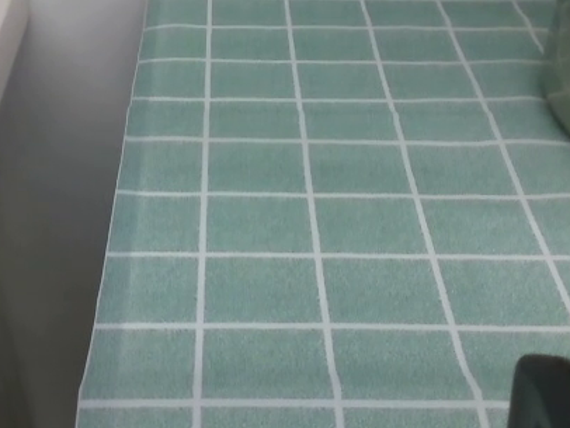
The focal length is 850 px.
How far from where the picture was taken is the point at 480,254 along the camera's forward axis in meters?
0.37

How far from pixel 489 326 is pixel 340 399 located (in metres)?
0.07

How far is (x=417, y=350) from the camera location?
1.063 ft

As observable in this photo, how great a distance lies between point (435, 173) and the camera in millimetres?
409

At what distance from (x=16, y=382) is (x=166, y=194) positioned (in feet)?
1.64

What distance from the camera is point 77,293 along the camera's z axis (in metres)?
0.77

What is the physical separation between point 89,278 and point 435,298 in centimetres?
47.8

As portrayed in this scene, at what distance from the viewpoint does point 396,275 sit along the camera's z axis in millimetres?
355

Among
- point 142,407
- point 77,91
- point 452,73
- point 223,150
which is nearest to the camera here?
point 142,407

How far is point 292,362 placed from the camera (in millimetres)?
316

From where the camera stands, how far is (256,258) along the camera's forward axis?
1.173 feet

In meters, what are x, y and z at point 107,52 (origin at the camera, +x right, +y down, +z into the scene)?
(-0.130, -0.118, 0.613)

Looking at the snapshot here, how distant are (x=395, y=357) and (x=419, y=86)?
0.20 m

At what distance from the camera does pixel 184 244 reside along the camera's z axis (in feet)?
1.19

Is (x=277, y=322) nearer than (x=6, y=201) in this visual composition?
Yes

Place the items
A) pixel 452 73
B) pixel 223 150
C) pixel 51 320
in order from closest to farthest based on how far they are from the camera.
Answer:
pixel 223 150, pixel 452 73, pixel 51 320

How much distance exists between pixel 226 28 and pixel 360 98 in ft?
0.35

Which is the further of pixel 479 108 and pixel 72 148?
pixel 72 148

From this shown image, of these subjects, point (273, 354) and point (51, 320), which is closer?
point (273, 354)

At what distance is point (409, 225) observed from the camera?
379mm

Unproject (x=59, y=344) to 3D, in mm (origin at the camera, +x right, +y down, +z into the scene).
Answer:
(-217, 126, 810)

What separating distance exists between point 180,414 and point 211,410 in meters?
0.01

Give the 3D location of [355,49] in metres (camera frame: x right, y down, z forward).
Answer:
(0.041, -0.096, 0.498)
